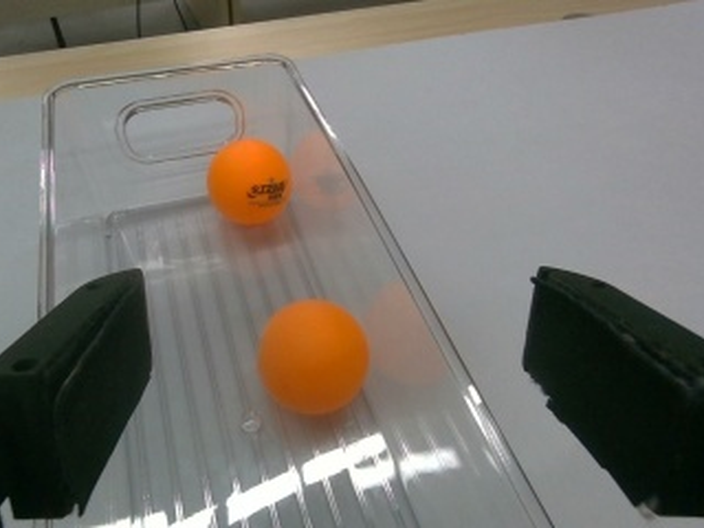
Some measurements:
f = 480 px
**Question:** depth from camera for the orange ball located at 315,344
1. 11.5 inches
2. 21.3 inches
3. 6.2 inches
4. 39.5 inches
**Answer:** 3

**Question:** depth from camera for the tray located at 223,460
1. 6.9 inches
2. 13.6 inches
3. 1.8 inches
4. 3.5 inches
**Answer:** 1

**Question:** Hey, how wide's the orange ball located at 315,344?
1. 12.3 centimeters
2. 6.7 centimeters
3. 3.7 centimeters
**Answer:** 3

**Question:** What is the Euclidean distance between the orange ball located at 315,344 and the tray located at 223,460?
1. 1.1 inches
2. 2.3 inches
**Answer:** 2

